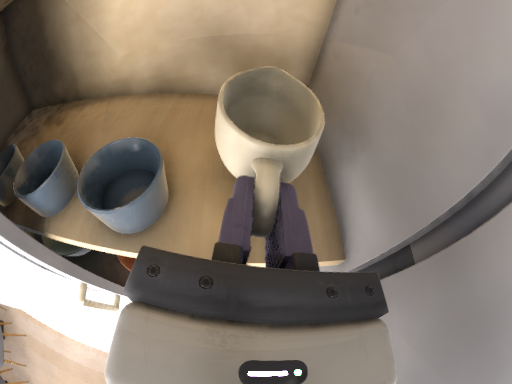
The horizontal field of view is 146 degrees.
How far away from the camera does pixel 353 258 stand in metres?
0.173

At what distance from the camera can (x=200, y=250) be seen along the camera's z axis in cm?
16.8

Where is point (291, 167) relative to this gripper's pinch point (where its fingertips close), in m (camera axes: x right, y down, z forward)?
(0.021, -0.023, 0.003)

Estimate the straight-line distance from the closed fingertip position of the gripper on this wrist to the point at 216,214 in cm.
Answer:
7.5

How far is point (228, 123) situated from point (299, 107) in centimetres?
11.6

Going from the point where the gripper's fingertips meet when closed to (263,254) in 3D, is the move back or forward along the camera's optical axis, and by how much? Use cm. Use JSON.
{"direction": "forward", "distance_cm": 4.5}

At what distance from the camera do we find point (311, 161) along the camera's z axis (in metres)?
0.258

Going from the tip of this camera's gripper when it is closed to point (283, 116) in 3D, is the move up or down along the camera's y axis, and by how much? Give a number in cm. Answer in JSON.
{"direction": "up", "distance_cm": 9.7}

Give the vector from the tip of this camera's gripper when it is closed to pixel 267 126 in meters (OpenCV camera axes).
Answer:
(0.011, -0.086, 0.105)

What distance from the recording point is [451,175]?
0.078 metres

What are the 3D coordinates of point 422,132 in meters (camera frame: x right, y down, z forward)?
(0.113, -0.040, 0.100)

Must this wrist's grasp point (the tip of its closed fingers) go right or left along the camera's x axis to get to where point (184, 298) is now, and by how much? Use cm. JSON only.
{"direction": "left", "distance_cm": 2.4}

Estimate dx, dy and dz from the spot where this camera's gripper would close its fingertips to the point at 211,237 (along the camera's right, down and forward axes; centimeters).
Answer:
(-4.4, 3.5, 4.6)

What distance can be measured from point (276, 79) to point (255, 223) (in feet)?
0.601

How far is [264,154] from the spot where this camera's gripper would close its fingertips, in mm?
31

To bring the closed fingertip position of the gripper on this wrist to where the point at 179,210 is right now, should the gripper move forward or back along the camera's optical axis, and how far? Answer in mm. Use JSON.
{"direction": "forward", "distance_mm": 56}

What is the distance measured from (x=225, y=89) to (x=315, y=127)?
86 millimetres

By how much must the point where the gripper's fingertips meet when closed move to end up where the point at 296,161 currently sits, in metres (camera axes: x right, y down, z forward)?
(0.024, -0.027, 0.001)

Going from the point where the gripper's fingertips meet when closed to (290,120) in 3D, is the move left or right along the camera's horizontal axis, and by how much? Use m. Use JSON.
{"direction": "right", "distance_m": 0.037}

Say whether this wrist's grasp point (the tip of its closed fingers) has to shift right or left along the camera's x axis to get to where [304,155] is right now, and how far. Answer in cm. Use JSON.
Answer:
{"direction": "right", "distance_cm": 3.0}
